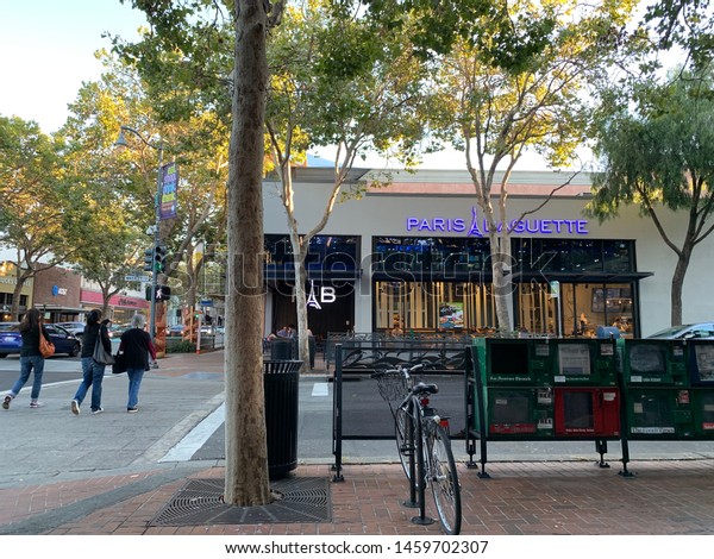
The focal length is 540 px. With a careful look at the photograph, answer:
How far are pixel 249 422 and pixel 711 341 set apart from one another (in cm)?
511

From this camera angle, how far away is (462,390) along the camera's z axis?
20.8ft

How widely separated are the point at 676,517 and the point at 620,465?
203 centimetres

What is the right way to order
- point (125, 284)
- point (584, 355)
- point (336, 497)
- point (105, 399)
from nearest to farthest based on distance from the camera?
point (336, 497) < point (584, 355) < point (105, 399) < point (125, 284)

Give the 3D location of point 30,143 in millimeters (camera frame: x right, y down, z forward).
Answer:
(-16663, -6951, 27609)

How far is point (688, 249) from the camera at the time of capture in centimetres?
2192

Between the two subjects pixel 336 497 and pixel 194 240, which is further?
pixel 194 240

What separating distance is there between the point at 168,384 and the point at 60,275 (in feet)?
128

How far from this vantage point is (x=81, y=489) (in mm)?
5246

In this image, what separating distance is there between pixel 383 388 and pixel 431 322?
21.0 meters

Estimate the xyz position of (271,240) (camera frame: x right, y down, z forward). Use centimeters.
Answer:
(-405, -184, 2577)

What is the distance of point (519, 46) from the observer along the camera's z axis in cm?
750

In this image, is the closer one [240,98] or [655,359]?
[240,98]

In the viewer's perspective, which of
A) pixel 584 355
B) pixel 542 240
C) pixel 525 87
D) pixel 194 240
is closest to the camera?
pixel 584 355

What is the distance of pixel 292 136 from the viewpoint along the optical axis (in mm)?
17406

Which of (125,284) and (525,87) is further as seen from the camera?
(125,284)

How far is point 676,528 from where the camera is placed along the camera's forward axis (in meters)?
4.10

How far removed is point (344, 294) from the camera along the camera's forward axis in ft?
89.0

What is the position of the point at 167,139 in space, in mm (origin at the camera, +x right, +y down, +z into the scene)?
(-8351, -6152, 23812)

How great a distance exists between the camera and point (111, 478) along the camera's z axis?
5.65 m

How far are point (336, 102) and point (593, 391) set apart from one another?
943cm

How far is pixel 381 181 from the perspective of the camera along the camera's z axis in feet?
81.6

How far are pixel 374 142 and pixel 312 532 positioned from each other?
15257 mm
